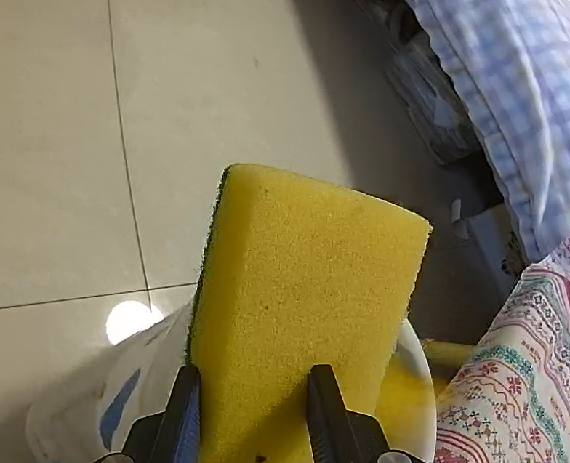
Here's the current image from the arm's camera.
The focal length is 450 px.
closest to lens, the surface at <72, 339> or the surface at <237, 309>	The surface at <237, 309>
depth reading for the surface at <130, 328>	48.7 centimeters
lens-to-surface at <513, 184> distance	60.3 centimeters
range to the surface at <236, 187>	10.8 centimeters
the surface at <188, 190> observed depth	59.8 centimeters
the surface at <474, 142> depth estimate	91.2 centimeters
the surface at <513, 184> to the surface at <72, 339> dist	62.5 centimeters
